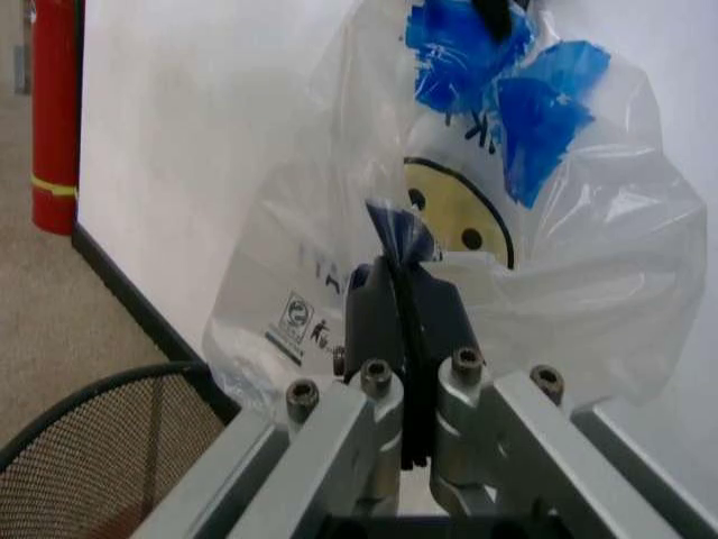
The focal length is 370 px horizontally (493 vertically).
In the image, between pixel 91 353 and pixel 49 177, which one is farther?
pixel 49 177

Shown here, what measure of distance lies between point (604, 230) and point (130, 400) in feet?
1.356

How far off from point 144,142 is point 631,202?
73.6cm

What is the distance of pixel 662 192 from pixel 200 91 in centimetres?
60.2

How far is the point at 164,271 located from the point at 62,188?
0.380 metres

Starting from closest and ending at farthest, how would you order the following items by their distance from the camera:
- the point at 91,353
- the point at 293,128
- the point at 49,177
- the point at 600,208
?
the point at 600,208 < the point at 293,128 < the point at 91,353 < the point at 49,177

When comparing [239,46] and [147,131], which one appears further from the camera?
[147,131]

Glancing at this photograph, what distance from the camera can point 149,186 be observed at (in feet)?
2.211

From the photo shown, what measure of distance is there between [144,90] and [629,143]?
0.724 m

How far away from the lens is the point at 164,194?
0.654 meters

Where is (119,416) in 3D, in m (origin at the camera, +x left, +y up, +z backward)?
(0.192, -0.088, -0.294)

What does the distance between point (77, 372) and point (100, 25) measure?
0.493 meters

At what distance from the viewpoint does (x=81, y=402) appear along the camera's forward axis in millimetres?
261

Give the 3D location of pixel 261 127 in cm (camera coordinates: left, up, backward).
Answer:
(13.3, 15.6, -52.4)

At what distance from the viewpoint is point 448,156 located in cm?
34.4

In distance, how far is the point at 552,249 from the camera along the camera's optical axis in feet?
1.051

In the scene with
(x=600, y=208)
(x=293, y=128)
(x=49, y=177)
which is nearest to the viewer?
(x=600, y=208)

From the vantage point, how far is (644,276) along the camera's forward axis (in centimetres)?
31.0

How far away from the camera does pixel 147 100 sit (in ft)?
2.127

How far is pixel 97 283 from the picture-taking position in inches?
31.06

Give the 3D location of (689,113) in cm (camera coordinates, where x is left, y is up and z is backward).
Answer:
(-28.0, 9.9, -30.0)

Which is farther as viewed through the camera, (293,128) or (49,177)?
(49,177)

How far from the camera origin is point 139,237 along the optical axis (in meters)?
0.709
